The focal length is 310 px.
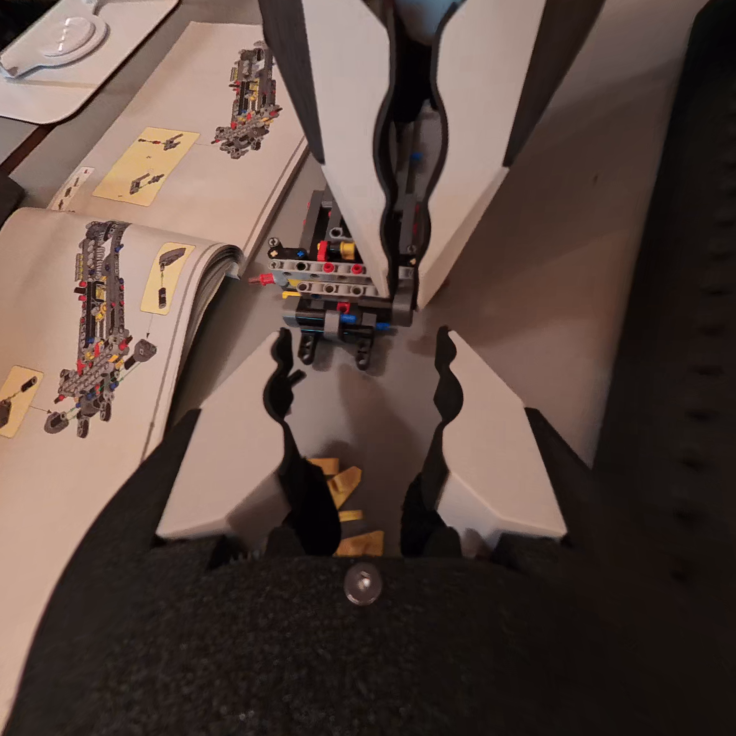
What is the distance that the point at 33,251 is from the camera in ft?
0.722

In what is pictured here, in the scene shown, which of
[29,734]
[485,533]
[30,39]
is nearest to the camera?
[29,734]

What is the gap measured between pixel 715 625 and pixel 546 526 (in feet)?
0.374

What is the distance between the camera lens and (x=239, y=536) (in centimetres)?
6.2

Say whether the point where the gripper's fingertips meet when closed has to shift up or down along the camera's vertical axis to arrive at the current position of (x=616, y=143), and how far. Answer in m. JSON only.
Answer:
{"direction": "up", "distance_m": 0.137}

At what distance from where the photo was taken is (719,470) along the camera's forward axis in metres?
0.123

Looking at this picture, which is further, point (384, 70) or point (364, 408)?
point (364, 408)

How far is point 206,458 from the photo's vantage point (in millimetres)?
75

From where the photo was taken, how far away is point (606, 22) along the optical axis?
24.9 cm

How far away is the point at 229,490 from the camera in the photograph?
0.224 feet

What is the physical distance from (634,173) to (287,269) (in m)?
0.230

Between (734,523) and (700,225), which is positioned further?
(700,225)

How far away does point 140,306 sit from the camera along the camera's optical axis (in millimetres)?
184

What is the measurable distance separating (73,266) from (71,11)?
1.298 feet

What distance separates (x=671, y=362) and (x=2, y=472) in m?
0.360

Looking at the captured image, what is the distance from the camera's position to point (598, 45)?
241mm

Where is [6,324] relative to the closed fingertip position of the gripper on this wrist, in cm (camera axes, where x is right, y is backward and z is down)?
(-24.7, -5.8, -1.5)

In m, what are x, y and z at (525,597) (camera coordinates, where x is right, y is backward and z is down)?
(0.025, -0.048, 0.036)

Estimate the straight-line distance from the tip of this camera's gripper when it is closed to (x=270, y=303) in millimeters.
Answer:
84

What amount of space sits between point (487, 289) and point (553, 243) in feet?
0.169

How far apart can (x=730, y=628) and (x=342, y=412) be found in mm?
168

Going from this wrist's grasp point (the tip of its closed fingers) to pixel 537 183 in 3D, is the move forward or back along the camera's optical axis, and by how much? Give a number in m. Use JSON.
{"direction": "forward", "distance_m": 0.053}

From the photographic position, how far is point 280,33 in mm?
92

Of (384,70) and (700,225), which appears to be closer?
(384,70)

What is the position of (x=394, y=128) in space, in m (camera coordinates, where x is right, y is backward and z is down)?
(0.017, -0.197, -0.152)

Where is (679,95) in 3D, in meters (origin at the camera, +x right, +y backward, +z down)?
(0.208, -0.207, -0.183)

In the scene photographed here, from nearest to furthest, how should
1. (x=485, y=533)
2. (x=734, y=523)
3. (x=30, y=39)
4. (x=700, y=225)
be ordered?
1. (x=485, y=533)
2. (x=734, y=523)
3. (x=700, y=225)
4. (x=30, y=39)
